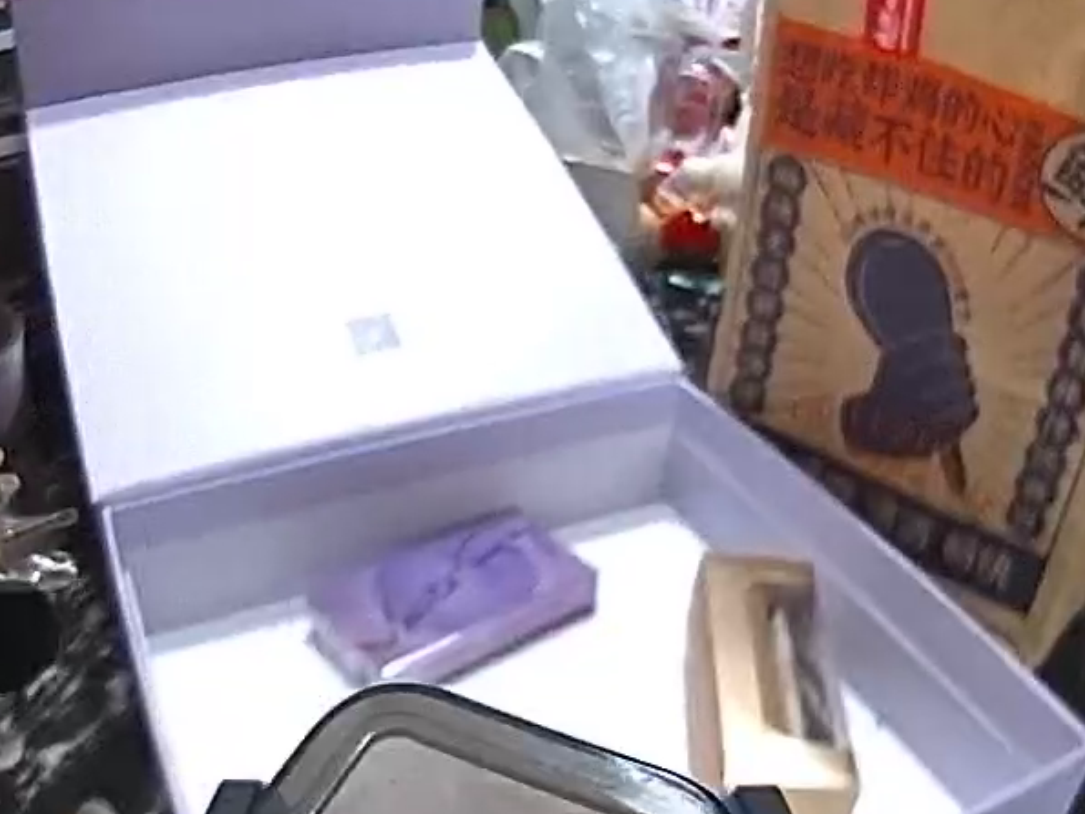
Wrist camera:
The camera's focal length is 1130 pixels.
If the brown snack bag located at [983, 150] stays put, which way does the purple packet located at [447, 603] go to reach it, right or left?

Right

Picture the camera frozen in place: which way must the lavender box located at [305, 373] move to reach the horizontal centre of the image?

Right

Given the purple packet, is the brown snack bag located at [983, 150] down or up from it in the picture?

Up

To head to the lavender box located at [305, 373], should the purple packet move down or up in the image?

Up

